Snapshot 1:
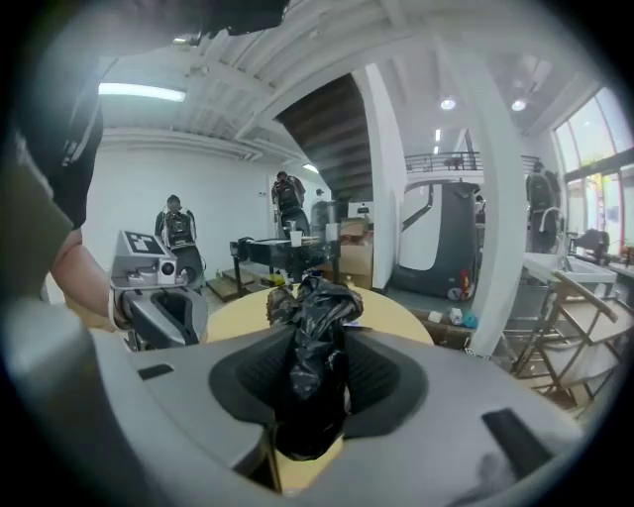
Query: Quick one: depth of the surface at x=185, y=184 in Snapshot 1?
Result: 2.057 m.
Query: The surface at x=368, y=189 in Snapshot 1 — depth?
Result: 2.772 m.
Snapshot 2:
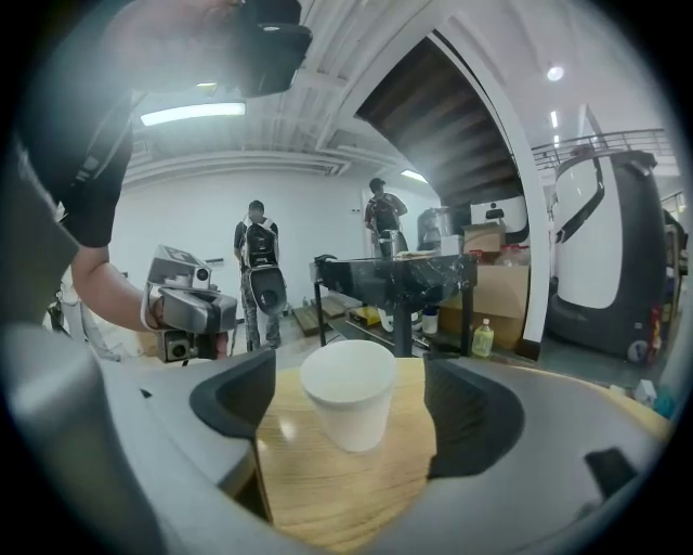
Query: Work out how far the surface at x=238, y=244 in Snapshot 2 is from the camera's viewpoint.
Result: 1.535 m.
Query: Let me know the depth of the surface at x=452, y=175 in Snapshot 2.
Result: 1.859 m.
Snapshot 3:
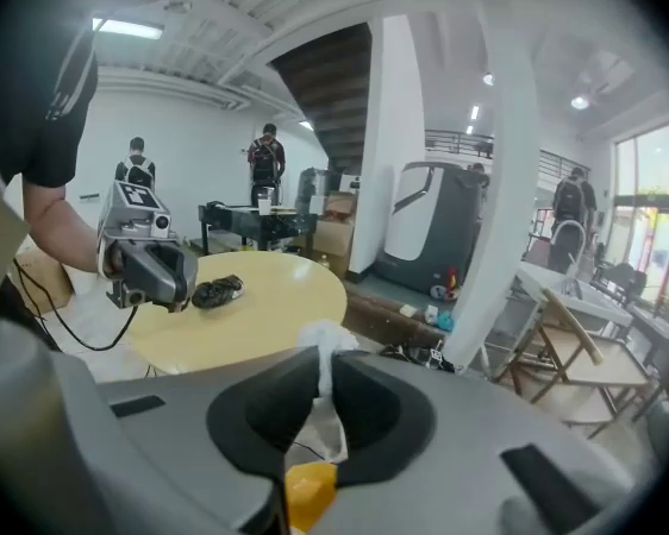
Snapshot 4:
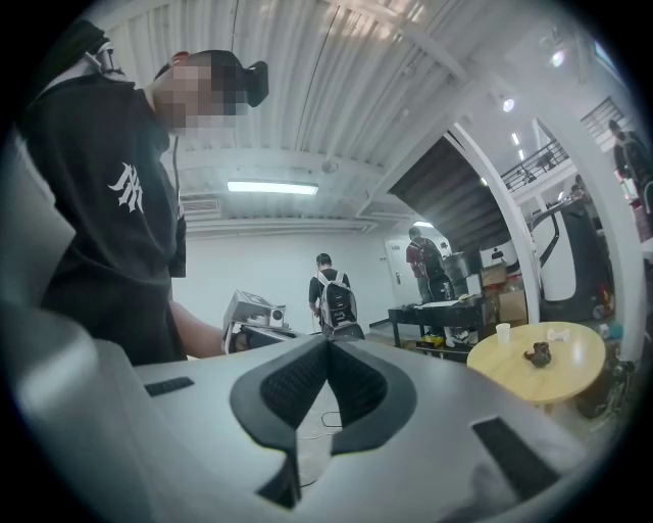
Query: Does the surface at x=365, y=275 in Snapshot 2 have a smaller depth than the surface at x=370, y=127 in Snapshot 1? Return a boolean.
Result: True
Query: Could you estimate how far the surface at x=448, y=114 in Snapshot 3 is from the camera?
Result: 4.118 m.
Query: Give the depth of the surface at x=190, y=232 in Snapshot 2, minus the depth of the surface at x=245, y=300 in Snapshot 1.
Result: 1.522 m.
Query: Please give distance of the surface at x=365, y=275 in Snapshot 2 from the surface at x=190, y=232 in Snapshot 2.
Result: 2.926 m.
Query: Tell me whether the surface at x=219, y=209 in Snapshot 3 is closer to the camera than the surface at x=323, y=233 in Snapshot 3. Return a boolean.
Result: True
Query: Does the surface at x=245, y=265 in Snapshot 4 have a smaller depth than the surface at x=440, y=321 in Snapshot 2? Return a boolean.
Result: False
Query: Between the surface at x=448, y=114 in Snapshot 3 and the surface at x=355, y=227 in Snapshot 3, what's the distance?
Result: 6.220 m.
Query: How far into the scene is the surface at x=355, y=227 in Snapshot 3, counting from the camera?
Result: 1.370 m.
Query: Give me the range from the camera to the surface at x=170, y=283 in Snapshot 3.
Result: 0.128 m.
